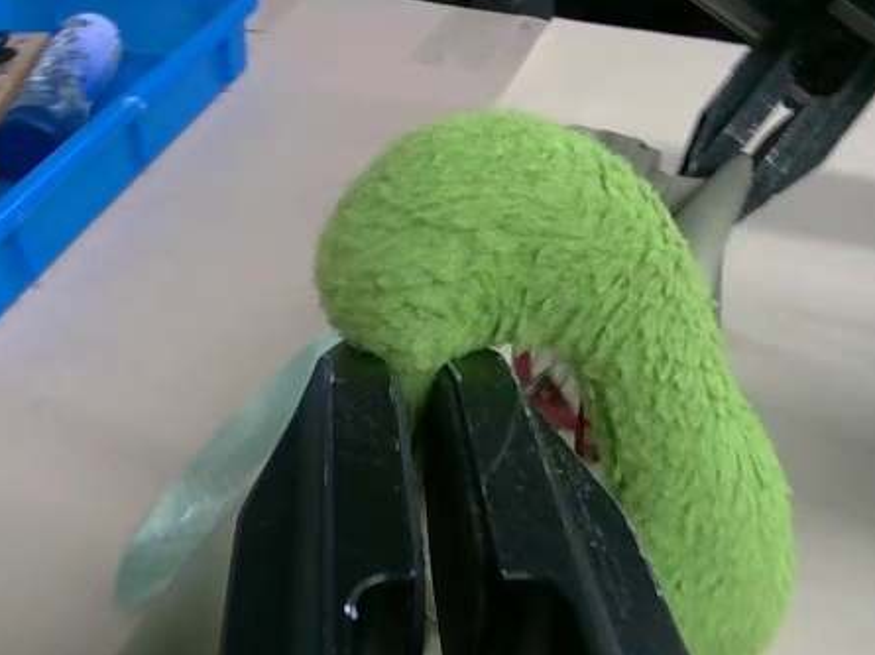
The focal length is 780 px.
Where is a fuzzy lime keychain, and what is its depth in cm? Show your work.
Position in the image: (575, 296)
Opposite edges: (382, 154), (793, 547)
Span in the image = √((793 − 382)² + (547 − 154)²) = 569 px
True span ≈ 7.0 cm
Depth = focal length × true span / span in the image = 780 × 7.0 / 569 = 9.6 cm
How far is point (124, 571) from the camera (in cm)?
29.8
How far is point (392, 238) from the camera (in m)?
0.09
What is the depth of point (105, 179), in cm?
45.6
